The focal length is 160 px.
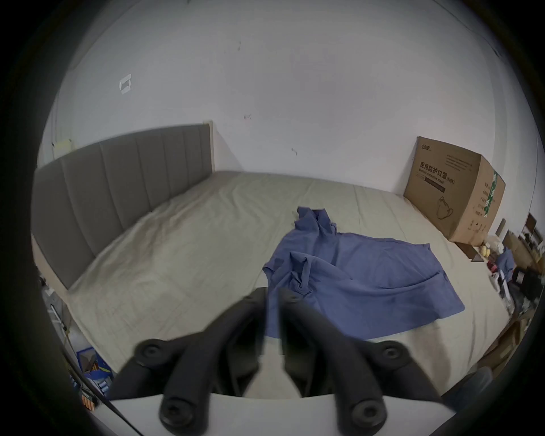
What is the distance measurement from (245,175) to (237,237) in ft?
2.185

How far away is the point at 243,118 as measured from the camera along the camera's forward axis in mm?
948

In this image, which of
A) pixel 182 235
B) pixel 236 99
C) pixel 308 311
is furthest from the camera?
pixel 236 99

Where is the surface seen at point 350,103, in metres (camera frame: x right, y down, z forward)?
(0.504, -0.745, 0.789)

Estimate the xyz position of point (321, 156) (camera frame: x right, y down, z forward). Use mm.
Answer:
(329, -418, 1010)

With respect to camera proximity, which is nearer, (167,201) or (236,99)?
(167,201)

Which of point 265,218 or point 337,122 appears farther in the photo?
point 337,122

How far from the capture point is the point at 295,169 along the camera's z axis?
3.551 feet

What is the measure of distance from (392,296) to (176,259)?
0.566 metres

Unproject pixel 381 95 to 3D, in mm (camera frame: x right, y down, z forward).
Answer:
(722, -820, 702)

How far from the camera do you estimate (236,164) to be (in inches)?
44.27

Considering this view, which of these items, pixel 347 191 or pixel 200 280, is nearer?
pixel 200 280

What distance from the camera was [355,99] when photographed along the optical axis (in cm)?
76.5

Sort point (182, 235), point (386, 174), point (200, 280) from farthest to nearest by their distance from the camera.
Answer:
1. point (386, 174)
2. point (182, 235)
3. point (200, 280)

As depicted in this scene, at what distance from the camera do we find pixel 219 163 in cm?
113.7

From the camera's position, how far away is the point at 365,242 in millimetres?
476

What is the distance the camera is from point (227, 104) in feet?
2.966

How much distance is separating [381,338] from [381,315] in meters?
0.057

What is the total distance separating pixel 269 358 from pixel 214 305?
149 mm

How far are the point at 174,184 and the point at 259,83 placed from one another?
83.0 cm

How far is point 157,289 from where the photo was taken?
11.20 inches

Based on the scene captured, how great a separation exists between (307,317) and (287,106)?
1118mm

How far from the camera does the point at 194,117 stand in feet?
3.175
